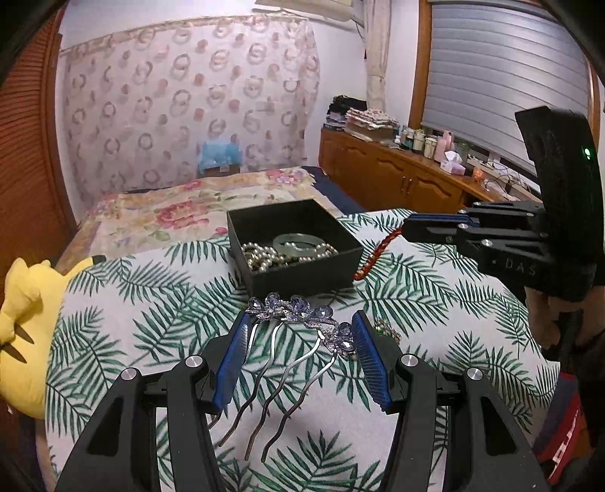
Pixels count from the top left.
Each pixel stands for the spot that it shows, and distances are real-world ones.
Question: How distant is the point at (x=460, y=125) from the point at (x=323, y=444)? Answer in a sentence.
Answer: The segment joining the point at (x=323, y=444) and the point at (x=460, y=125) has a length of 1.95 m.

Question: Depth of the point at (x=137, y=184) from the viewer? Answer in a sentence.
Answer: As far as I can tell, the point at (x=137, y=184) is 1.58 m from the camera.

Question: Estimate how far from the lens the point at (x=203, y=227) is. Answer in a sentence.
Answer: The photo places the point at (x=203, y=227) at a depth of 0.88 m.

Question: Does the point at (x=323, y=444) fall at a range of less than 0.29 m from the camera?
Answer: Yes

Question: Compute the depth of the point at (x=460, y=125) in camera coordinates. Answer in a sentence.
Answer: The depth of the point at (x=460, y=125) is 1.23 m.

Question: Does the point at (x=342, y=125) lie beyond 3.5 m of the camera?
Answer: No

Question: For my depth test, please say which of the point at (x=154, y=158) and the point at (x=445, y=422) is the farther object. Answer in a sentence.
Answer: Of the point at (x=154, y=158) and the point at (x=445, y=422), the camera is farther from the point at (x=154, y=158).

